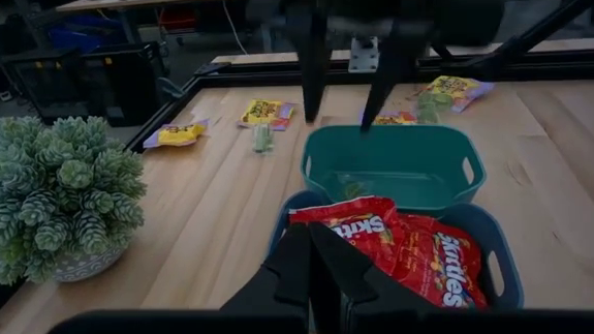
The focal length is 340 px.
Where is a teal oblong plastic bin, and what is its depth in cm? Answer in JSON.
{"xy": [398, 161], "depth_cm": 36.0}
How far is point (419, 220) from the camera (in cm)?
24.8
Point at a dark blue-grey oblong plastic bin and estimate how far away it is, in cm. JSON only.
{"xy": [465, 216], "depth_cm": 25.0}
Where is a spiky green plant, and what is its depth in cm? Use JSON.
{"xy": [44, 207], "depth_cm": 23.1}
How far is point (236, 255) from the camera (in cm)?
31.2
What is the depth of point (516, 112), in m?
0.45
